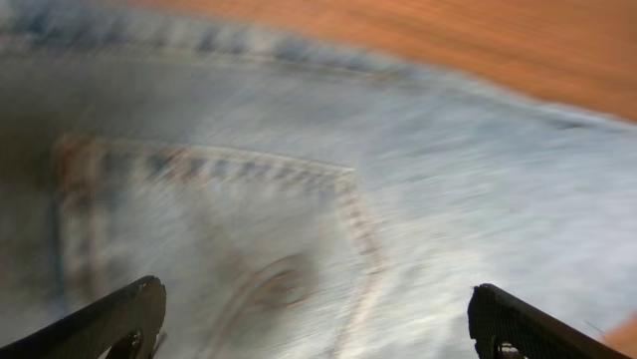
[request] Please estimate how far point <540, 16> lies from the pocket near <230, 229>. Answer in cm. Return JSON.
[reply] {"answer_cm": 26.4}
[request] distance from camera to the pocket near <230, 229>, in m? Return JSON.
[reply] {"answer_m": 0.157}
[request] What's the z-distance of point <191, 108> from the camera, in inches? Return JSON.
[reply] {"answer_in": 5.7}
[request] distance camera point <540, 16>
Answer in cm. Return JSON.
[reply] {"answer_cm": 23.5}
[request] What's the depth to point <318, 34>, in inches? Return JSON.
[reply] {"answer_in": 6.5}
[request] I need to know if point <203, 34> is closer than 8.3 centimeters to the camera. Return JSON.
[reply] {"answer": false}
